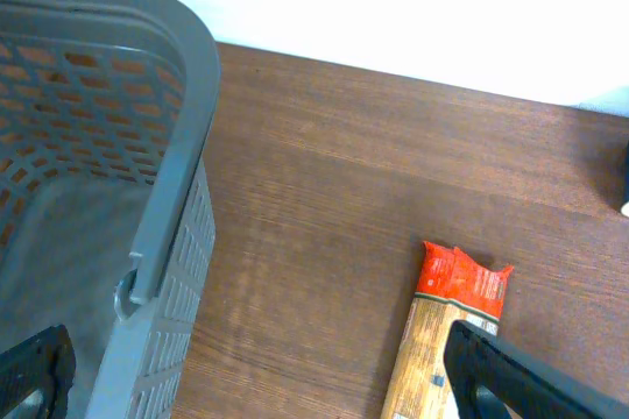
**Question:** Tell me how far into the scene the grey basket @ (47, 91) sits, measured from the camera. (Unit: metres)
**Answer:** 0.315 m.

**Question:** What planar move lines the claw up with the grey basket @ (47, 91), no forward motion (metres)?
**Answer:** Left by 0.181 m and up by 0.023 m.

